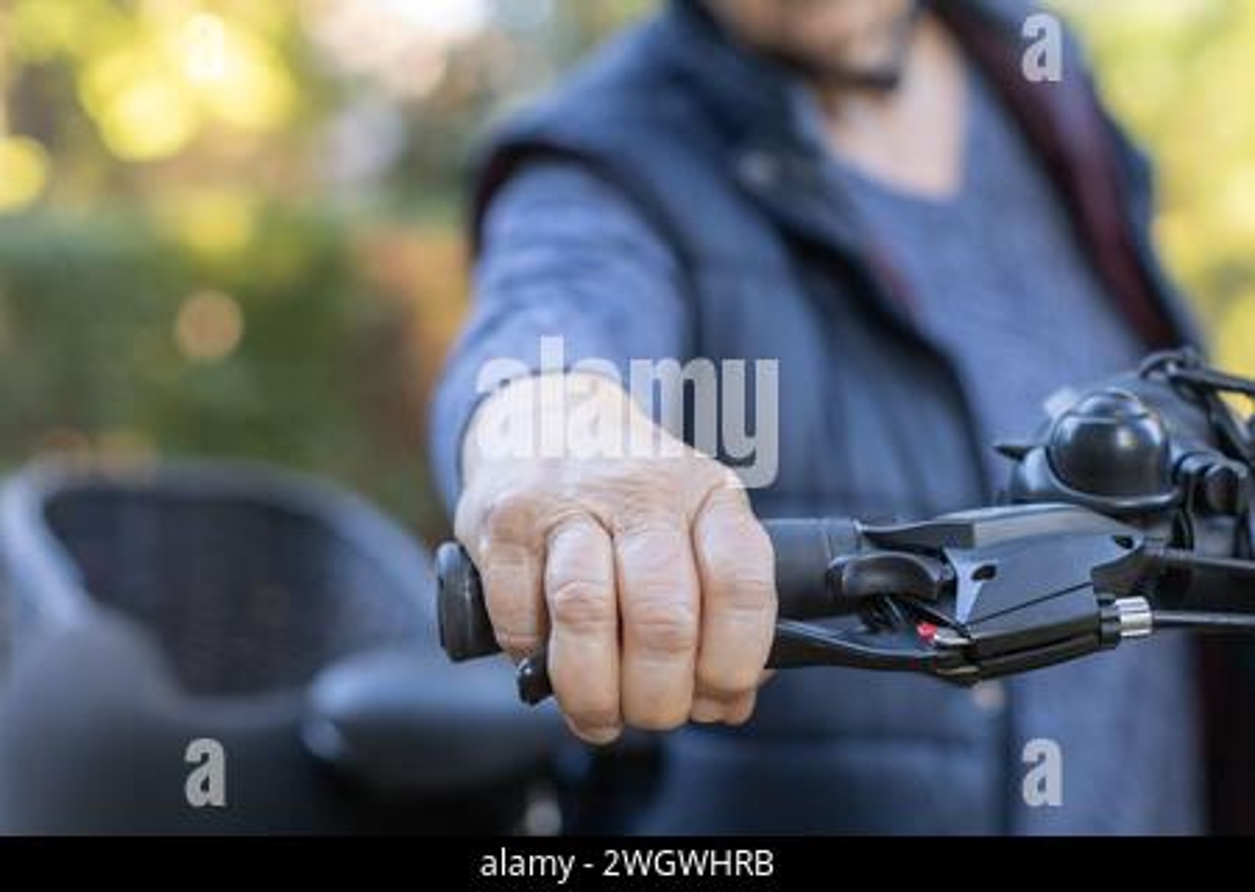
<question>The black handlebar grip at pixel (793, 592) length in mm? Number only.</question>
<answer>123</answer>
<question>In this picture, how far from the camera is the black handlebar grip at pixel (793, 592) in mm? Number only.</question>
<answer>822</answer>
